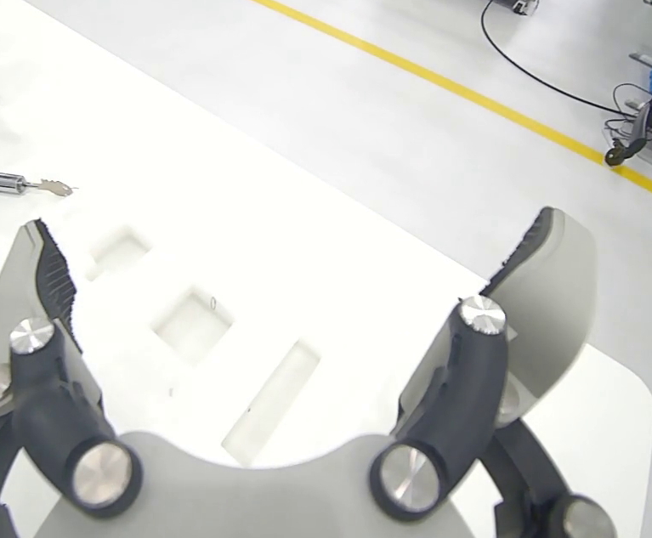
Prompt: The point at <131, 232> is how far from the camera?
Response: 34.2cm

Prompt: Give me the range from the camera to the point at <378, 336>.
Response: 38.6cm

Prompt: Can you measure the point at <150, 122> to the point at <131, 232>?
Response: 18.0cm

